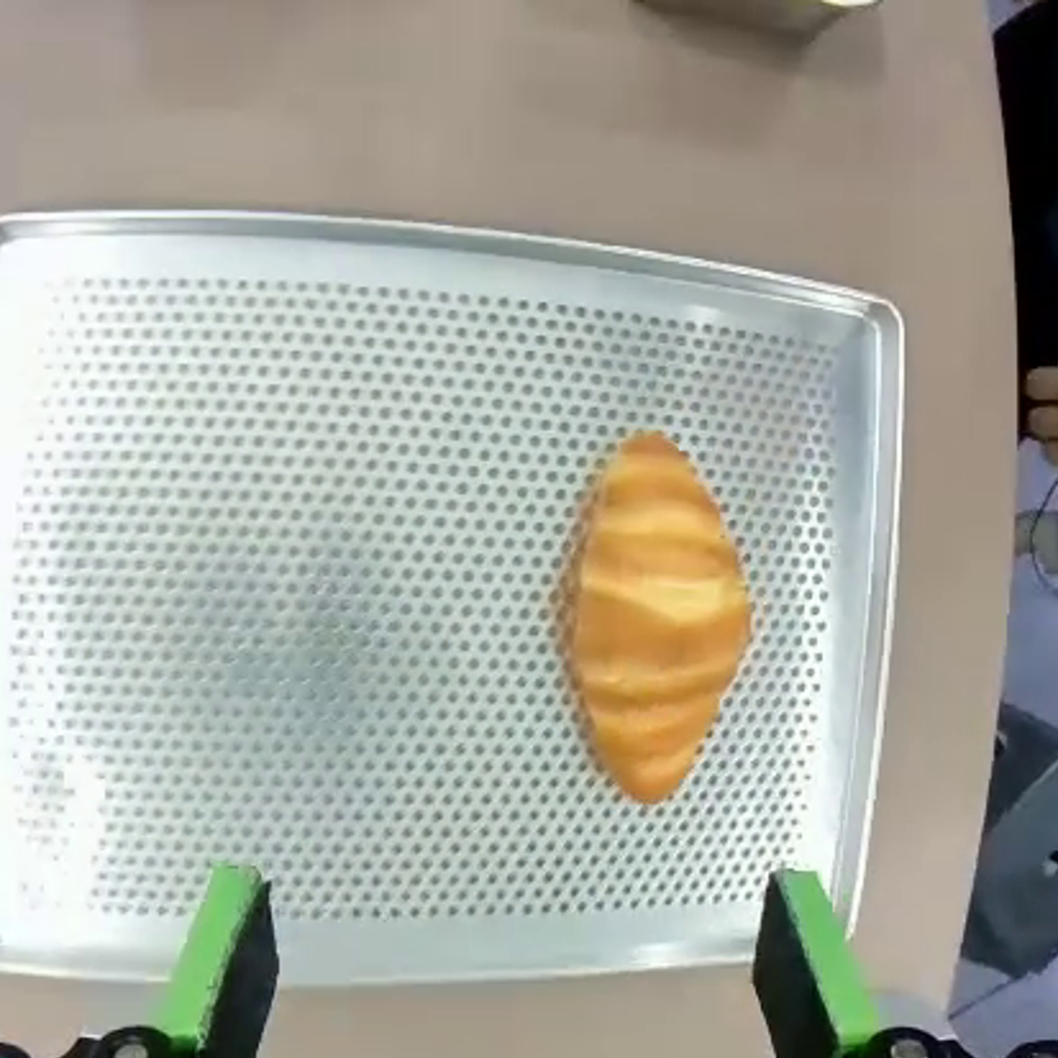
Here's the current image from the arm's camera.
(1) To pick up the golden croissant-shaped bread, how wide is it across?
Solution: 6.8cm.
(2) Give me the depth of the perforated metal tray.
Solution: 34.7cm.
(3) how long is the golden croissant-shaped bread actually, not in the image
Solution: 14.1cm.
